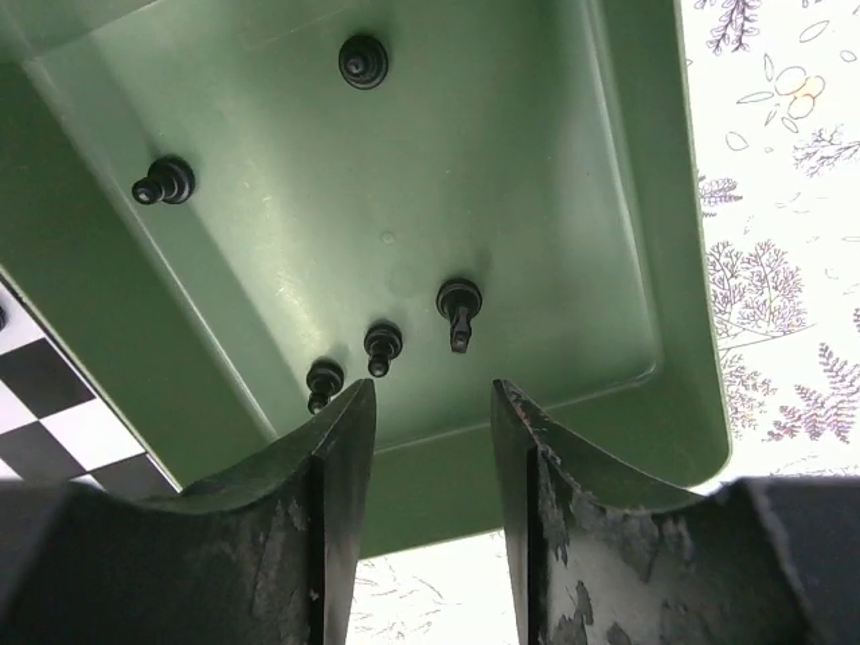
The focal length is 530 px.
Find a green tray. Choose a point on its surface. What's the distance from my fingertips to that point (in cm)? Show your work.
Where the fingertips would meet: pixel (429, 396), depth ~ 14.9 cm
Green tray: pixel (515, 160), depth ~ 18.2 cm
Ahead = object depth - fingertip depth = 18.2 - 14.9 = 3.3 cm
Right of the fingertips ~ 2.9 cm
Down from the fingertips ~ -7.7 cm
Distance = sqrt(ahead**2 + right**2 + down**2) = sqrt(3.3**2 + 2.9**2 + (-7.7)**2) = 8.9 cm
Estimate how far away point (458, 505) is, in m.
0.200
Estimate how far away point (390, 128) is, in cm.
17.8
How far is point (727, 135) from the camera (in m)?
0.178
